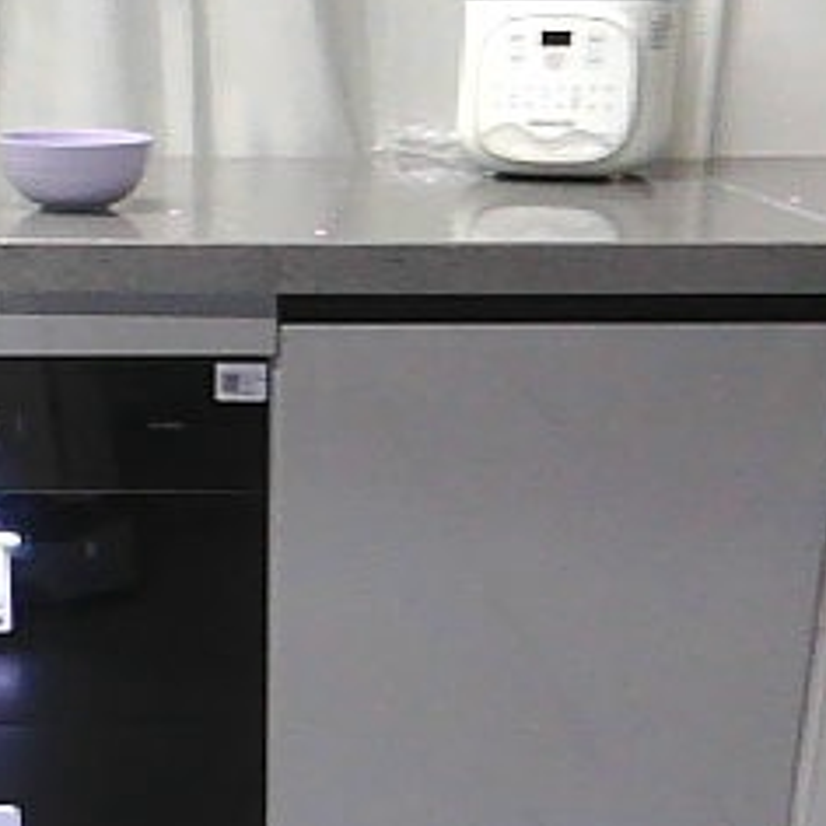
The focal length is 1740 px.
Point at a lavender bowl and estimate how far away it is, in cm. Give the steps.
Location: (61, 166)
Edge pixels: (5, 169), (141, 169)
Size in pixels = 141 - 5 = 136 px
Real size ≈ 11.6 cm
Depth = focal length * real size / size in pixels = 1740 * 11.6 / 136 = 148.4 cm
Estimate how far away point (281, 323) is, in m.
1.316
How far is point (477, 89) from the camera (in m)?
1.639
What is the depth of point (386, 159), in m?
1.817
